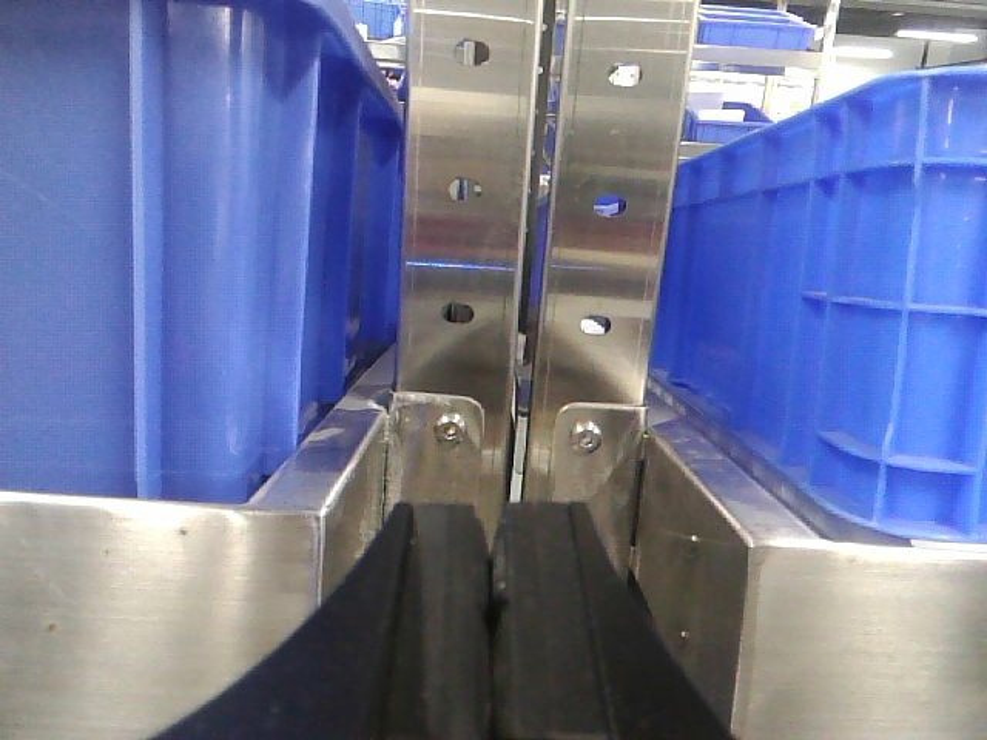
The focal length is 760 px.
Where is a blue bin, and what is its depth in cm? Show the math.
Position in the image: (824, 315)
Edge pixels: (820, 105), (820, 506)
Span in the image = 506 - 105 = 401 px
Real span ~ 14.7 cm
Distance from the camera = focal length * real span / span in the image = 760 * 14.7 / 401 = 27.9 cm
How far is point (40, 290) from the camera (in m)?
0.21
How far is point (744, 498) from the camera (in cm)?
28.5
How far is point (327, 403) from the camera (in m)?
0.32
